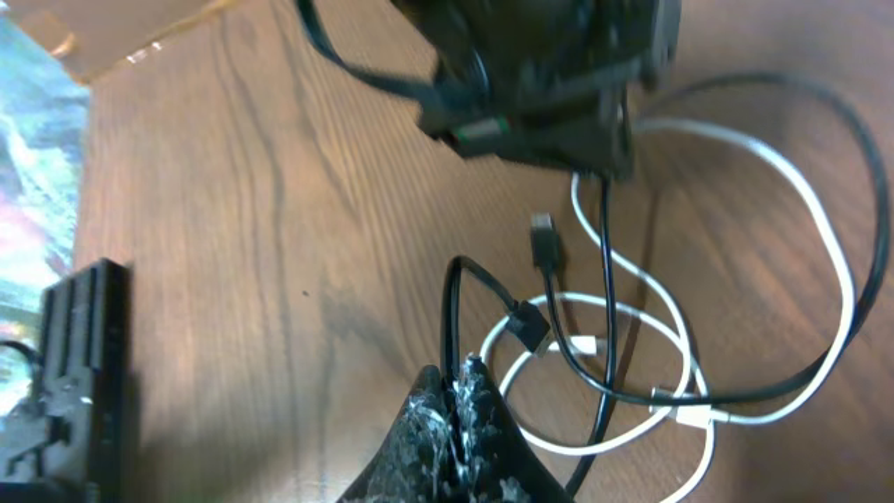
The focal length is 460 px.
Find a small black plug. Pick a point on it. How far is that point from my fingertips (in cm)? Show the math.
Where the fingertips would meet: pixel (442, 416), depth ≈ 9.5 cm
Small black plug: pixel (528, 326), depth ≈ 25.8 cm
Forward = object depth − fingertip depth = 25.8 − 9.5 = 16.3 cm
Right of the fingertips ≈ 4.9 cm
Down from the fingertips ≈ 0.9 cm
Total distance = √(forward² + right² + down²) = √(16.3² + 4.9² + 0.9²) = 17.0 cm
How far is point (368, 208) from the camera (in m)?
0.344
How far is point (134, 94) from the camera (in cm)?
53.2
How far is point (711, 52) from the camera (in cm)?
32.6
